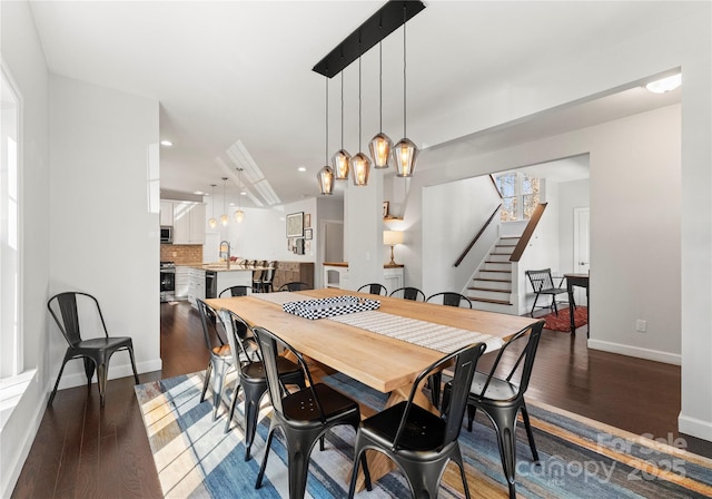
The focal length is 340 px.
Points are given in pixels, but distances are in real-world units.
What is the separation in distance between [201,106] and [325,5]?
1.96m

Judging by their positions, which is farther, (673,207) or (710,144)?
(673,207)

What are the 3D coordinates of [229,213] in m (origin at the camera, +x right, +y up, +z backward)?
(-4.29, 1.23, -11.57)

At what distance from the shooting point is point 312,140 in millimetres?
4465

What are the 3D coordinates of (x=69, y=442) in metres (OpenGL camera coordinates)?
(-1.72, -1.16, -2.04)

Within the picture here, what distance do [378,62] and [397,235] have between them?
3.59 meters

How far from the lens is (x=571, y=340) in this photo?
4.34 m

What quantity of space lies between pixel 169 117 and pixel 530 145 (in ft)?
14.4

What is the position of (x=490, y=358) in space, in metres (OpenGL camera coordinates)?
(1.48, -1.20, -3.76)

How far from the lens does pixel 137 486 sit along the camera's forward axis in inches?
65.7

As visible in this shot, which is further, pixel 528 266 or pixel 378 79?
pixel 528 266

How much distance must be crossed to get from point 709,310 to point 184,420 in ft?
11.1

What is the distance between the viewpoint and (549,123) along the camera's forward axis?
384 cm

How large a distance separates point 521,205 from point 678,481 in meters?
7.21

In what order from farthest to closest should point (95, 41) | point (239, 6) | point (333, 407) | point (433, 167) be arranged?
point (433, 167)
point (95, 41)
point (239, 6)
point (333, 407)

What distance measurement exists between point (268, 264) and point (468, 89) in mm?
7446

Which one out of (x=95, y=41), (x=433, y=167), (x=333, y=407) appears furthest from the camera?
(x=433, y=167)

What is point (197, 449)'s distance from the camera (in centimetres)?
196

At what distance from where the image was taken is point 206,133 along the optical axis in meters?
4.16

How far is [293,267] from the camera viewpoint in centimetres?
875

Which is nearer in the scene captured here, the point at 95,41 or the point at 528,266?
the point at 95,41

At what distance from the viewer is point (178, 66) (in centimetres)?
263

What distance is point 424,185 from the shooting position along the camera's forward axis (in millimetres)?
5785
